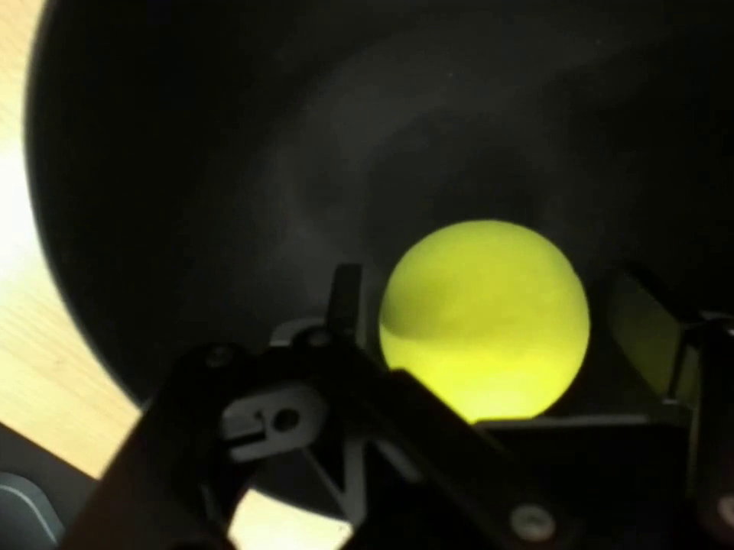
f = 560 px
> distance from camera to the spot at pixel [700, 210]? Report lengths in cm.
15.0 centimeters
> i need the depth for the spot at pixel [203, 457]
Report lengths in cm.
8.8 centimeters
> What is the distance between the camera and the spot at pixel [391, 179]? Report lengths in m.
0.180 meters
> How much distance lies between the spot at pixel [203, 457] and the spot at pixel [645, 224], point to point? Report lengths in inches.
5.5 inches
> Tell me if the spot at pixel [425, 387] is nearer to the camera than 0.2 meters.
yes
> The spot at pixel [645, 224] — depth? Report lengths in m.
0.163 meters
